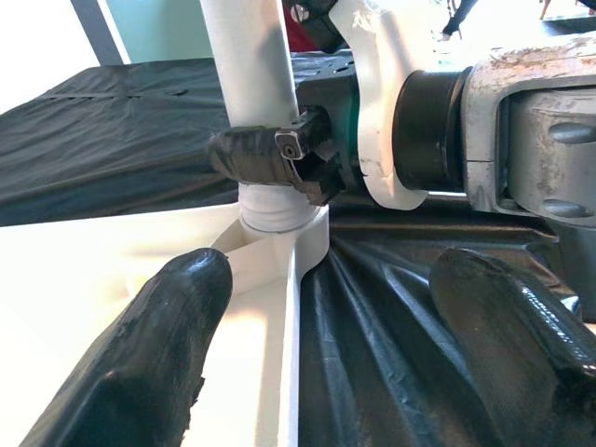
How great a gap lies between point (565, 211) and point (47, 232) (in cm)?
23.9

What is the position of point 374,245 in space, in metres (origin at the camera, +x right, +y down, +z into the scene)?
(0.042, 0.012, 0.219)

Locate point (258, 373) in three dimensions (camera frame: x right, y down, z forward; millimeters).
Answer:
(-18, 61, 154)

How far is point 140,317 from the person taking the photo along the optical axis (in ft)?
0.21

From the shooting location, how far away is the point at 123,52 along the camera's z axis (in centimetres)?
70.5

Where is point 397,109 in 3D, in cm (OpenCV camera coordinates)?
(3.0, -3.6, 12.0)

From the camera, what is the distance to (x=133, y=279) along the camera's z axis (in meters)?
0.20

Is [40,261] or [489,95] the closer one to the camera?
[489,95]

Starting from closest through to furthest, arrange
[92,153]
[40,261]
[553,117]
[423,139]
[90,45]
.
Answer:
1. [553,117]
2. [423,139]
3. [40,261]
4. [92,153]
5. [90,45]

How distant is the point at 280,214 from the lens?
186 mm

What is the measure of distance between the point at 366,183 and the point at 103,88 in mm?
481

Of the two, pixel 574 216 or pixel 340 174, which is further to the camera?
pixel 340 174

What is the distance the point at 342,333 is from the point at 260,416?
53 mm

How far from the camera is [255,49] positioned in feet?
0.48

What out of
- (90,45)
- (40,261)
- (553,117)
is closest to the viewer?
(553,117)

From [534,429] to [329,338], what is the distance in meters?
0.11

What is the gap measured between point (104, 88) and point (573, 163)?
0.53 m

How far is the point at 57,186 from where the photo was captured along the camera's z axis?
0.29 m

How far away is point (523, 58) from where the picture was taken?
0.10m

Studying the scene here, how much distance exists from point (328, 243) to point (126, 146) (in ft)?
0.72

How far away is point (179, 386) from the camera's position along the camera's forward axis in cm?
6.7

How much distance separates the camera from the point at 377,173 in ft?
0.41

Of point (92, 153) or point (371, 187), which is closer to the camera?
point (371, 187)
